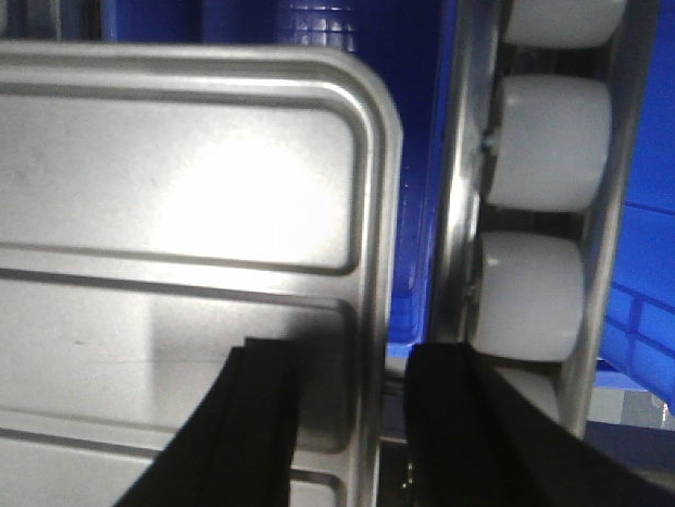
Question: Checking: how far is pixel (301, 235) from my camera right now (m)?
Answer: 0.114 m

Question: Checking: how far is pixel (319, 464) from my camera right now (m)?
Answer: 0.128 m

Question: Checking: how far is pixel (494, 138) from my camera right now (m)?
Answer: 0.119 m

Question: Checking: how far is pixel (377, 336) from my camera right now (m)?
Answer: 0.118 m

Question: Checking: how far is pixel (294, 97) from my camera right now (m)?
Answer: 0.105 m

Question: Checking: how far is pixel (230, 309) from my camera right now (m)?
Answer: 0.106 m

